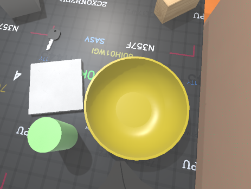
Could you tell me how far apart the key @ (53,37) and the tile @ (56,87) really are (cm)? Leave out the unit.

9.9

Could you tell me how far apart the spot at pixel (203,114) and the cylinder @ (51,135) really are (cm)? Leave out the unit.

59.7

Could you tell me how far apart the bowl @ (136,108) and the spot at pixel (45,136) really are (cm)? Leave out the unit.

14.2

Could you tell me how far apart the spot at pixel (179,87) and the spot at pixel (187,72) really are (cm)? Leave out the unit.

6.4

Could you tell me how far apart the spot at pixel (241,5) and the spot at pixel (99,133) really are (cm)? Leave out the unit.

55.9

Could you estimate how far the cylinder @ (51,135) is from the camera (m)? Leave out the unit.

0.199

